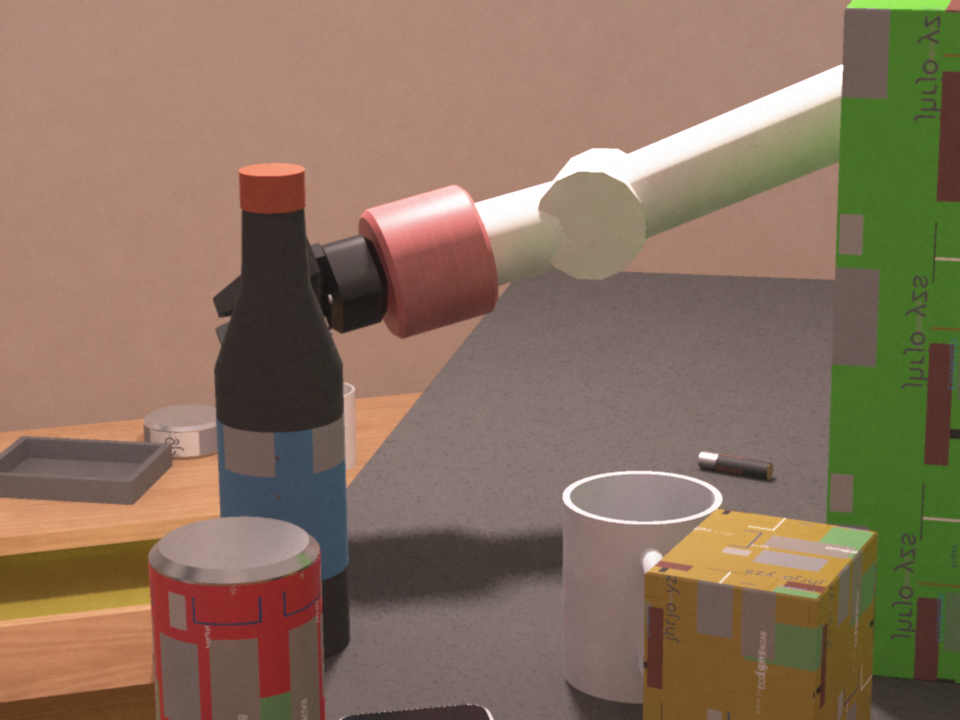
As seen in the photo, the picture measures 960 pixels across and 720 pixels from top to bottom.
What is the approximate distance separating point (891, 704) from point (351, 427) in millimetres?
1241

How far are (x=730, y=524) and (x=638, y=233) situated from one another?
1.145 ft

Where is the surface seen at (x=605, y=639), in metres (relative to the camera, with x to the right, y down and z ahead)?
(0.056, 0.126, 0.999)

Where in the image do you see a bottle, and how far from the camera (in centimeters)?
(284, 390), 101.0 centimeters

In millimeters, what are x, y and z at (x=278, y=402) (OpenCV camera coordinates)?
(-92, 19, 1012)

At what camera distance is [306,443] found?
1020 mm

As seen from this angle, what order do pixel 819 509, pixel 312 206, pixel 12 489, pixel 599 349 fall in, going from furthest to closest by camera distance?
1. pixel 312 206
2. pixel 12 489
3. pixel 599 349
4. pixel 819 509

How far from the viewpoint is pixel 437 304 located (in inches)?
45.60

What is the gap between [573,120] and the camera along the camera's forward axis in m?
3.986

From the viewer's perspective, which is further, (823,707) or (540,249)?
(540,249)

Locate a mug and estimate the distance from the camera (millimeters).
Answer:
(619, 570), 987 millimeters

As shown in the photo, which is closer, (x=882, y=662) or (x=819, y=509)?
(x=882, y=662)

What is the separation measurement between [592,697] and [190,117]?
113.52 inches

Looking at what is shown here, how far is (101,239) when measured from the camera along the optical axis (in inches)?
149.38

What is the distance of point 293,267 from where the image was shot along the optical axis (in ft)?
3.322

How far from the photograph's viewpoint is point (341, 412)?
1037 millimetres

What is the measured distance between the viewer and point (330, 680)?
103.0cm

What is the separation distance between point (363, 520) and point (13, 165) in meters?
2.615

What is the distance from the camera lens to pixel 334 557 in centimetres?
104.6
